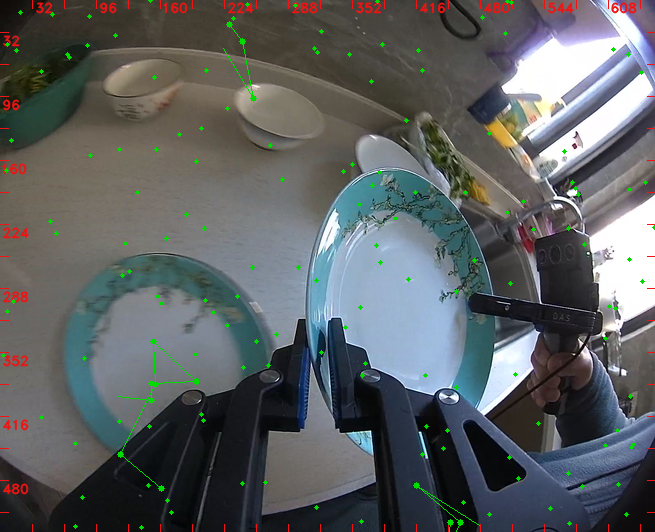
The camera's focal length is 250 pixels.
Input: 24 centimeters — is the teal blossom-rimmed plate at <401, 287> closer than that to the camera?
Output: Yep
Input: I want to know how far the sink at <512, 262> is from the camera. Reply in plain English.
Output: Close to 94.7 centimeters.
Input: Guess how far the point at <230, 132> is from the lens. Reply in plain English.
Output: Depth: 31.3 centimeters.
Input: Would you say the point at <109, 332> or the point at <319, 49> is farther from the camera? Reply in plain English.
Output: Probably the point at <319, 49>.
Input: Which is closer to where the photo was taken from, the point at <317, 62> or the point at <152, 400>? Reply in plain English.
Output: I'd say the point at <152, 400>.
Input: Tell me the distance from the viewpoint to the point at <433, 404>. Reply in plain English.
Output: 6.3 centimeters, roughly.
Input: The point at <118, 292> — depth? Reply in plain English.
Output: Somewhere near 16.7 centimeters.
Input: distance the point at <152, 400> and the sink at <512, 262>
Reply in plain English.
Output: I get 131.5 centimeters.
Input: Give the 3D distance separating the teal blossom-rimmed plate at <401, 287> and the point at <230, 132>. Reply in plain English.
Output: They're about 31.4 centimeters apart.
